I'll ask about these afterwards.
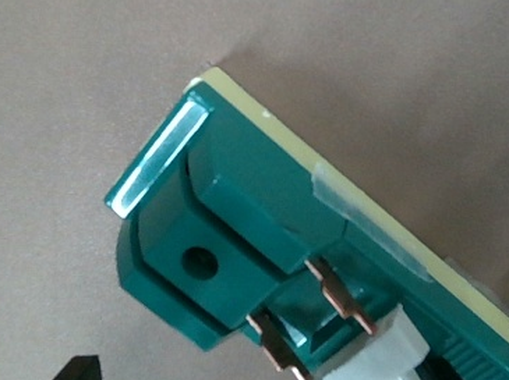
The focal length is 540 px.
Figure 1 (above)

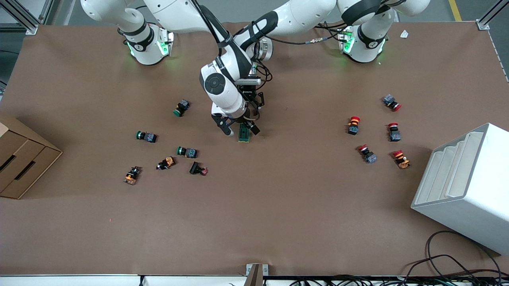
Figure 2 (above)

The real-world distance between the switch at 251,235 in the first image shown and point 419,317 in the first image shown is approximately 5 cm.
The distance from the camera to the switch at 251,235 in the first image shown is 12 cm.
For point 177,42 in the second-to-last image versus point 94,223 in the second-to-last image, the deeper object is point 94,223 in the second-to-last image.
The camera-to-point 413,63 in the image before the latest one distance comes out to 14 cm.
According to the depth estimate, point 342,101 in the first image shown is 15 cm from the camera.
